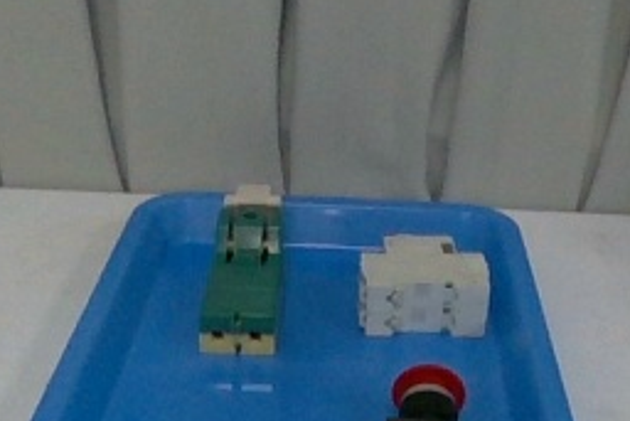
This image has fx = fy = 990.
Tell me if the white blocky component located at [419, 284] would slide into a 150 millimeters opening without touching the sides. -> yes
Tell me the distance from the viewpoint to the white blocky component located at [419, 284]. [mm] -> about 580 millimeters
